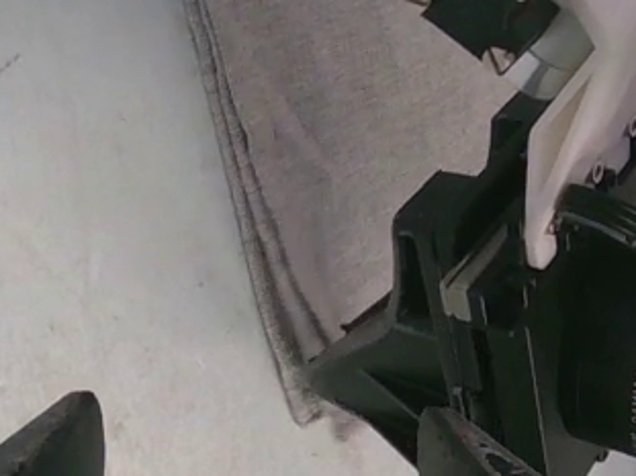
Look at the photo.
Point (585, 33) or point (297, 50): which one is nearer the camera? Answer in a sentence. -> Checking point (585, 33) against point (297, 50), the one with less depth is point (585, 33).
Point (305, 319) or point (606, 374): which one is nearer the camera? Answer in a sentence. -> Checking point (305, 319) against point (606, 374), the one with less depth is point (606, 374).
Point (628, 307) or point (234, 391): which one is nearer the camera? Answer in a sentence. -> Checking point (628, 307) against point (234, 391), the one with less depth is point (628, 307).
distance from camera to point (193, 217)? Give it in cm. Answer in a sentence. -> The depth of point (193, 217) is 28.3 centimeters.
Point (606, 374) and point (234, 391): distance? Give it in cm. Answer in a sentence. -> The direct distance between point (606, 374) and point (234, 391) works out to 13.9 centimeters.
I want to know how far point (628, 307) is from point (585, 33). Give it in cm. Answer in a sentence. -> The estimated distance from point (585, 33) to point (628, 307) is 6.2 centimeters.
